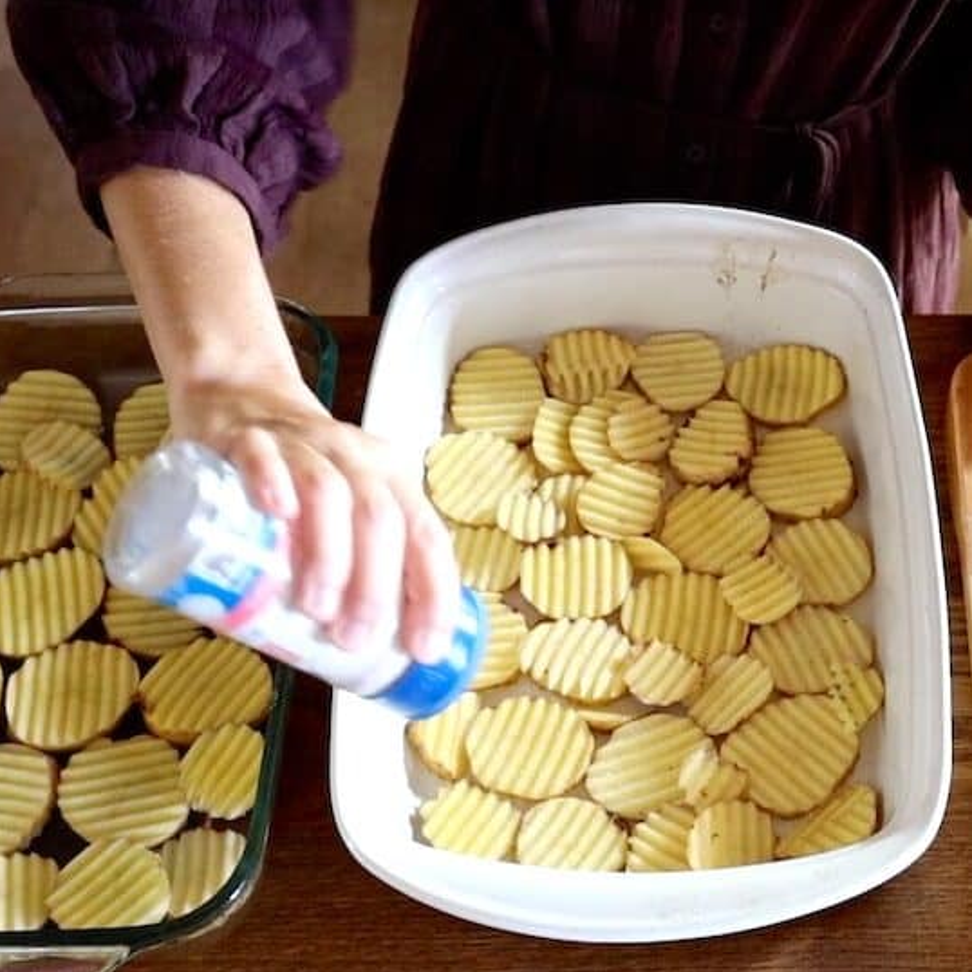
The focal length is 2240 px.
Straight-line distance, the white ceramic baking dish seen at (x=895, y=508) to the container cap seen at (x=447, y=671): 11.4 in.
The spot at pixel (x=719, y=145) and the spot at pixel (x=143, y=689) are 15.2 in apart.
How much farther the spot at pixel (x=725, y=65) is than the container cap seen at (x=447, y=671) from the camera: 8.1 in.
